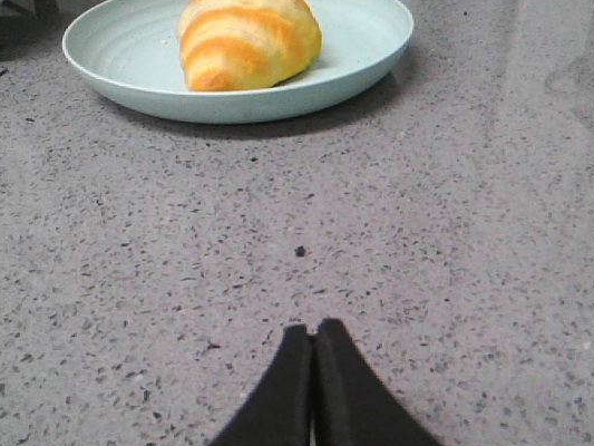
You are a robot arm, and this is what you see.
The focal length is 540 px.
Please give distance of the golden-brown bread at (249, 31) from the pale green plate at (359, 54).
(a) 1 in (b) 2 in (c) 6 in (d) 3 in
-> d
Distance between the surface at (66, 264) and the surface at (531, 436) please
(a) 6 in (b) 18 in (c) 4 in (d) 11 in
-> a
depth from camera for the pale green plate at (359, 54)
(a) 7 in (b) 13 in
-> b
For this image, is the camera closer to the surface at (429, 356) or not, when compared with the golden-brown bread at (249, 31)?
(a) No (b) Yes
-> b
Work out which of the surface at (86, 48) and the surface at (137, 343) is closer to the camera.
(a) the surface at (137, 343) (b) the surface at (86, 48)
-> a
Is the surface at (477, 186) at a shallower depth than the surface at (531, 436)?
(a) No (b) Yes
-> a
